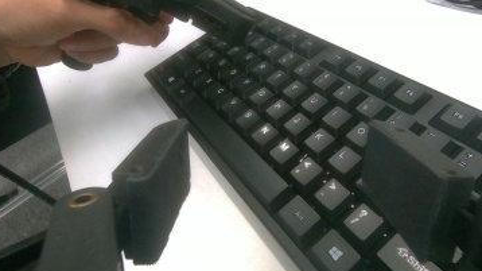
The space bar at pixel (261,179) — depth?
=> 16.5 cm.
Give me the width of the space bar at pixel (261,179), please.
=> 1.7 cm.
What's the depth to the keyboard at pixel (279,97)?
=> 20.8 cm.
